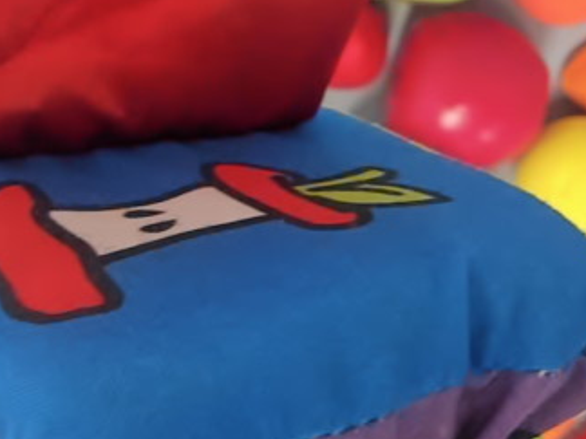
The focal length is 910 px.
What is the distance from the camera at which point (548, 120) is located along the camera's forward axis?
19.61 inches

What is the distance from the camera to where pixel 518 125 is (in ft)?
1.448

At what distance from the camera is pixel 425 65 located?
1.458ft

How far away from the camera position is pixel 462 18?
0.448 meters

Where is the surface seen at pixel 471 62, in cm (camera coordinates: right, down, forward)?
(8.3, -7.3, 43.5)

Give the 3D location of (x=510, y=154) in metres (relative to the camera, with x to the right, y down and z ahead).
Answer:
(0.106, -0.032, 0.454)

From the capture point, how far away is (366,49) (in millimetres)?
451

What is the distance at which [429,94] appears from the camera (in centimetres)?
44.3

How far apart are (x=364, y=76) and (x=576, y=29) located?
11.9 cm

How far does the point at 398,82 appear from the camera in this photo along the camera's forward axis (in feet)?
1.508

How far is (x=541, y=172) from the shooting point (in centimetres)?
46.7

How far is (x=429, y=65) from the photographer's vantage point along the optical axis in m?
0.443

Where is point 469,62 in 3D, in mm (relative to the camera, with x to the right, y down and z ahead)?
(82, -73, 435)
